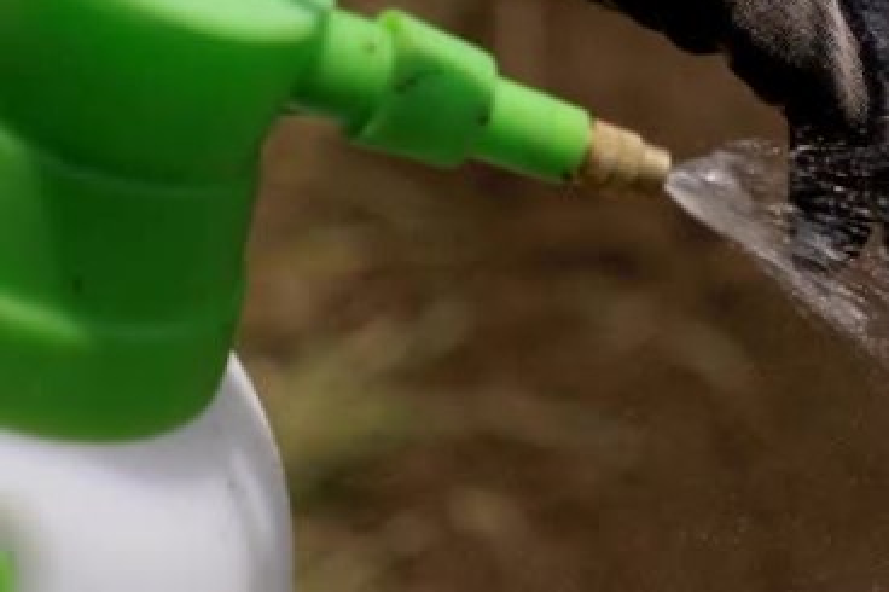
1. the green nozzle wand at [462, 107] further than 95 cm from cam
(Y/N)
N.
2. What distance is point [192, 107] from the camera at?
The distance between the lens and point [192, 107] is 56.6 cm.
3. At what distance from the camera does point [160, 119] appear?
Looking through the camera, point [160, 119] is about 56.6 cm away.
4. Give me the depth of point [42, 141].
Point [42, 141] is at a depth of 56.8 cm.
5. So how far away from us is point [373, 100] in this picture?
The depth of point [373, 100] is 59.8 cm.
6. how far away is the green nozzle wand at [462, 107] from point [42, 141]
The segment joining point [42, 141] and the green nozzle wand at [462, 107] has a length of 8.2 cm.
